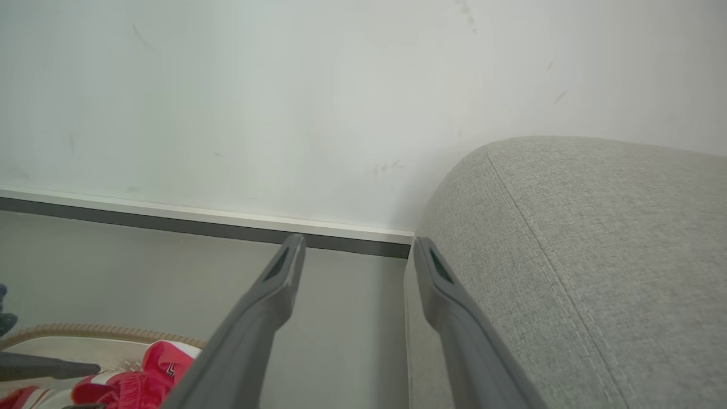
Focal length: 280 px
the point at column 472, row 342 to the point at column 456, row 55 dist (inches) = 15.7
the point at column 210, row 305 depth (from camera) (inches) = 18.1
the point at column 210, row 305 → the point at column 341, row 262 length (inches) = 9.6
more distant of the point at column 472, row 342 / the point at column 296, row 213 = point at column 296, row 213
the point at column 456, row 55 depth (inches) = 14.1
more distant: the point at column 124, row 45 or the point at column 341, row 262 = point at column 341, row 262
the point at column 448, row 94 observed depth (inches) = 15.4
